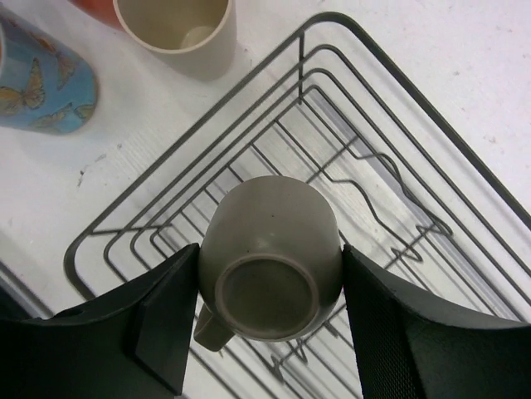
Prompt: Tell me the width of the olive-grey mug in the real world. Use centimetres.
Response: 5.5

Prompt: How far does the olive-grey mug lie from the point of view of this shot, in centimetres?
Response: 10.9

